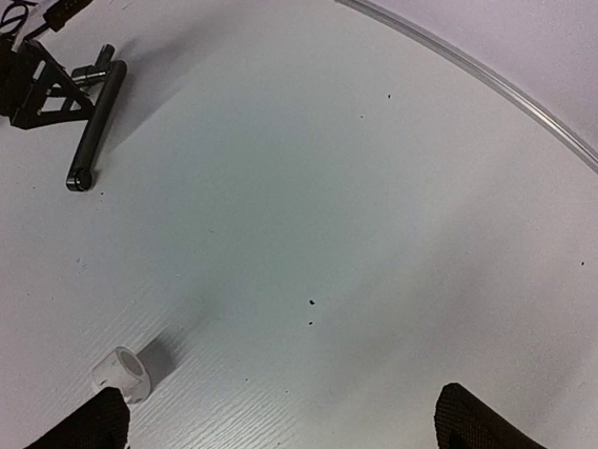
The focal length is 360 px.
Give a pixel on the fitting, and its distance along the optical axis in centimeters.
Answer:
(122,373), 23.0 centimeters

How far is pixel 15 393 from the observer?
0.916 ft

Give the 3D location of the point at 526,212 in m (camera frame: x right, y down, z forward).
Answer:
(0.215, -0.011, 0.297)

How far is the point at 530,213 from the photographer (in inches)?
11.68

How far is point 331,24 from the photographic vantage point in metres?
0.418

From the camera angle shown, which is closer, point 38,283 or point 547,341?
point 547,341

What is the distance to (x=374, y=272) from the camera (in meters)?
0.295

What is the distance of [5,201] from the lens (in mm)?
377

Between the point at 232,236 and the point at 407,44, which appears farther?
the point at 407,44

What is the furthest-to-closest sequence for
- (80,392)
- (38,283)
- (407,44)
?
(407,44), (38,283), (80,392)

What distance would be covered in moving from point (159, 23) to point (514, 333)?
1.962 ft

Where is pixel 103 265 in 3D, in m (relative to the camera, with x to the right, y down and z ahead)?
(-0.194, 0.041, 0.324)

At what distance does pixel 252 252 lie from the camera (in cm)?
31.3

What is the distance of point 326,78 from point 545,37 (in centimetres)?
25.6

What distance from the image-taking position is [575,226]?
28.5cm

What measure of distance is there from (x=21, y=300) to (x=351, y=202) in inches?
14.76

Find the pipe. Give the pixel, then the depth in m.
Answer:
(97,126), 0.375 m

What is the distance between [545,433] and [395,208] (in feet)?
0.807

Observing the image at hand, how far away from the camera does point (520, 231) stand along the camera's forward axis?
29.1 cm
